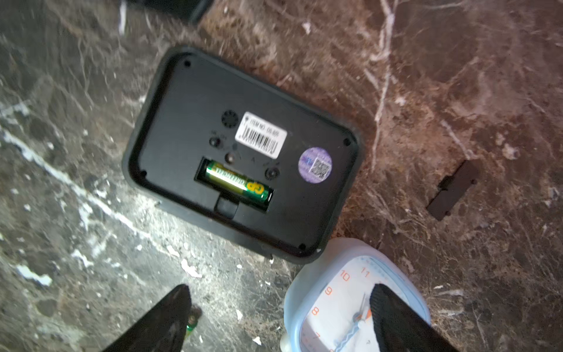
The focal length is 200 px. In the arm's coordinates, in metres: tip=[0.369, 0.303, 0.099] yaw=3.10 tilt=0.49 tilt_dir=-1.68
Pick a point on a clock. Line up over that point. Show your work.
Clock: at (335, 289)
Where the gripper would land: (278, 261)
Gap right in the picture ≈ 0.042 m
Gap up in the picture ≈ -0.021 m
Picture right, in the arm's axes = (cos(yaw), sin(yaw)) = (cos(3.10), sin(3.10)) = (-0.999, 0.042)
Picture up, in the arm's axes = (-sin(yaw), cos(yaw)) = (-0.042, -0.999)
Move = gap right × picture right + gap up × picture up = 0.042 × (-0.999, 0.042) + (-0.021) × (-0.042, -0.999) = (-0.041, 0.023) m
Target = tip + move = (0.369, 0.303) + (-0.041, 0.023) = (0.328, 0.326) m
Distance to move = √((-0.041)² + 0.023²) = 0.047 m
Lined up already (within 0.02 m)? 0.047 ≥ 0.02, so no
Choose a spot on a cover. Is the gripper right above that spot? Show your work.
Cover: at (452, 190)
Where the gripper would land: (278, 261)
Gap right in the picture ≈ 0.157 m
Gap up in the picture ≈ 0.046 m
Picture right, in the arm's axes = (cos(yaw), sin(yaw)) = (cos(3.10), sin(3.10)) = (-0.999, 0.042)
Picture up, in the arm's axes = (-sin(yaw), cos(yaw)) = (-0.042, -0.999)
Move = gap right × picture right + gap up × picture up = 0.157 × (-0.999, 0.042) + 0.046 × (-0.042, -0.999) = (-0.159, -0.039) m
Target = tip + move = (0.369, 0.303) + (-0.159, -0.039) = (0.210, 0.264) m
Distance to move = √((-0.159)² + (-0.039)²) = 0.164 m
Lined up (within 0.02 m)? 0.164 ≥ 0.02, so no
